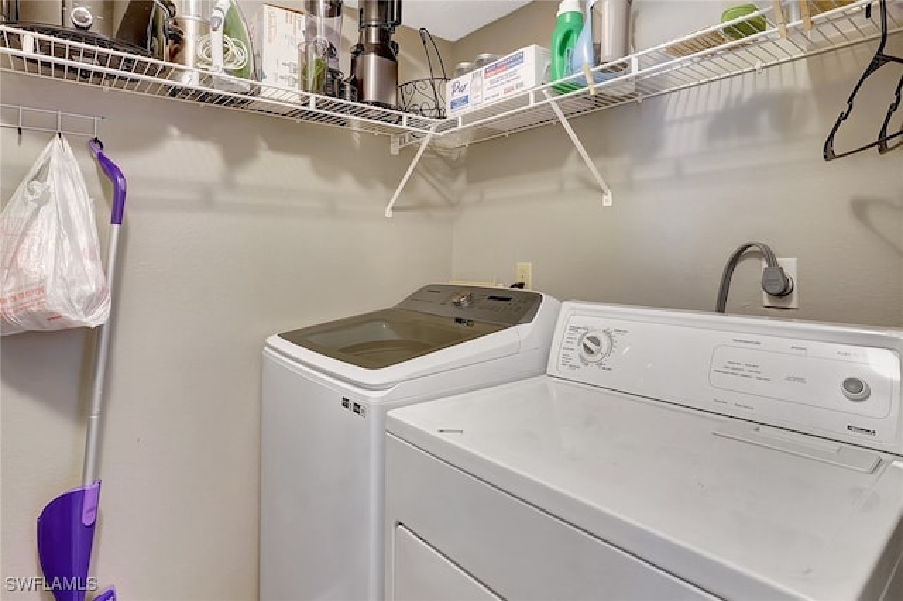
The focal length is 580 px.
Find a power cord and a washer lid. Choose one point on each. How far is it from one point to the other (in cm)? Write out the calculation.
Power cord: pixel (768, 277), depth ≈ 125.0 cm
Washer lid: pixel (387, 336), depth ≈ 155.8 cm
Difference across the image ≈ 86.4 cm
Depth difference = 155.8 - 125.0 = 30.8 cm
Straight-line distance = √(difference across the image² + depth difference²) = √(86.4² + 30.8²) = 91.7 cm
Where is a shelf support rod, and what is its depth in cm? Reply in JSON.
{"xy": [580, 150], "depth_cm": 149.9}
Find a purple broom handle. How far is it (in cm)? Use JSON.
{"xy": [113, 178], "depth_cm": 137.0}
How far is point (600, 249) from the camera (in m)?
1.600
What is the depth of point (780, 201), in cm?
126.1
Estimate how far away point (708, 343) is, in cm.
113.8
